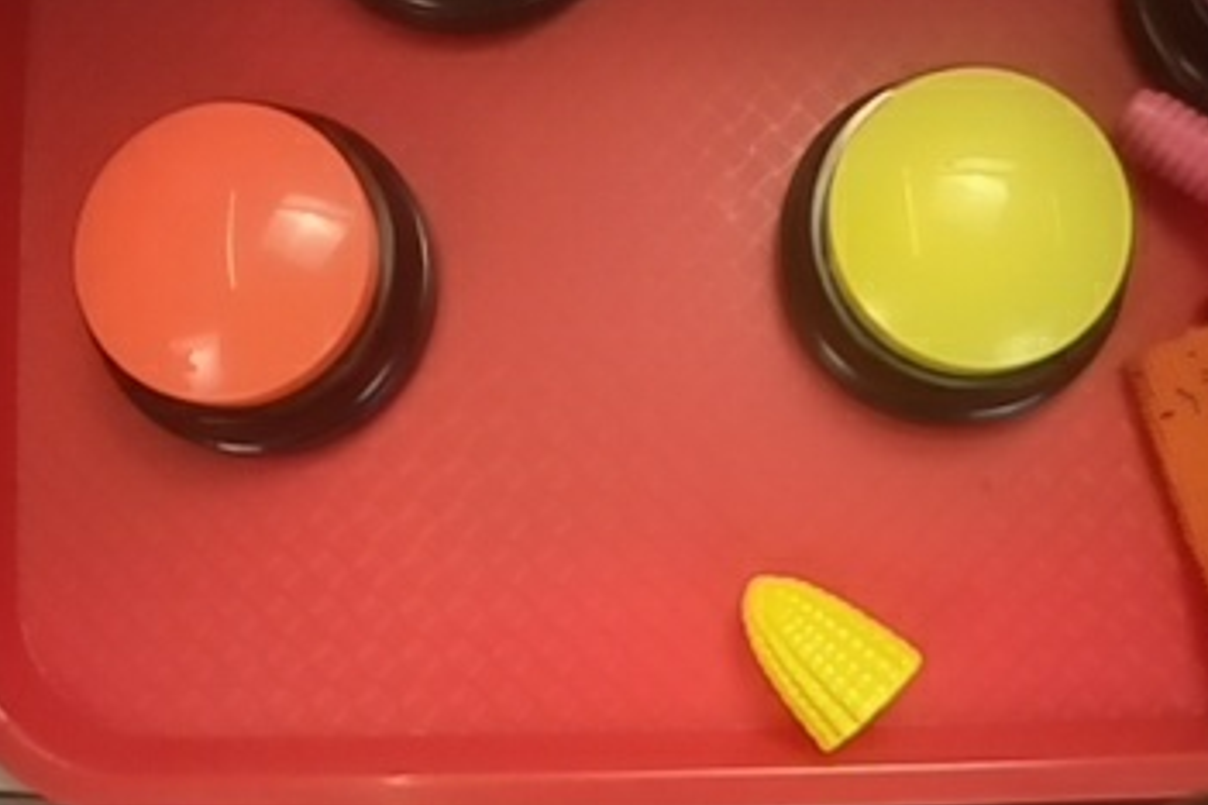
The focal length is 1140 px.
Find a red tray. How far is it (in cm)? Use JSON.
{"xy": [462, 610], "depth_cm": 28.2}
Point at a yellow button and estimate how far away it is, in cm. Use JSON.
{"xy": [975, 197], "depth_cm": 25.4}
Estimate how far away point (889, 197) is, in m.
0.255
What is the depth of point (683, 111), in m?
0.290
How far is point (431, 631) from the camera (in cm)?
28.1
